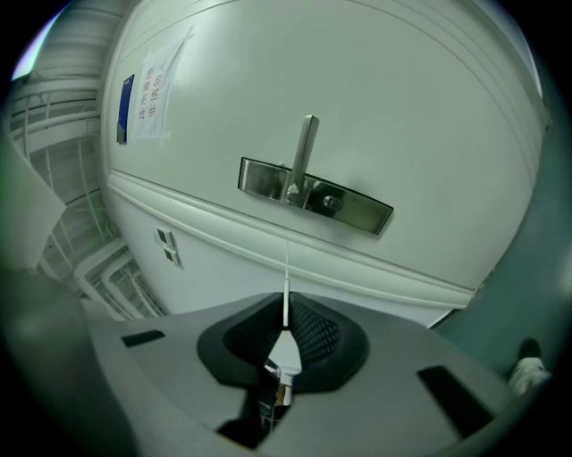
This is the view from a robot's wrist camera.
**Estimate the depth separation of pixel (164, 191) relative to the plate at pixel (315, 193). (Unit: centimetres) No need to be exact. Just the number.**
9

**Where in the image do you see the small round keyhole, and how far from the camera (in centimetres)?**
(332, 204), 26 cm

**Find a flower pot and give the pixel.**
Not found

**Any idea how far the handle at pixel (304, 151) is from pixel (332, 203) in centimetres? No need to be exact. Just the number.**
12

